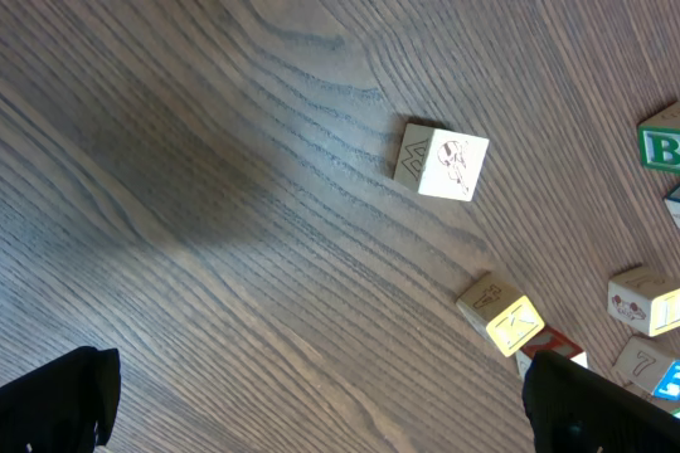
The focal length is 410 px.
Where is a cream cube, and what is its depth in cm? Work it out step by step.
Position in the image: (440, 161)
Edge pixels: (399, 155), (478, 171)
Size in the image = √((478 − 399)² + (171 − 155)²) = 81 px
Real size ≈ 3.8 cm
Distance from the camera = focal length × real size ÷ size in the image = 410 × 3.8 ÷ 81 = 19.2 cm
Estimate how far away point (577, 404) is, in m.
0.075
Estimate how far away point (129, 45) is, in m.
0.172
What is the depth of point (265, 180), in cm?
20.4
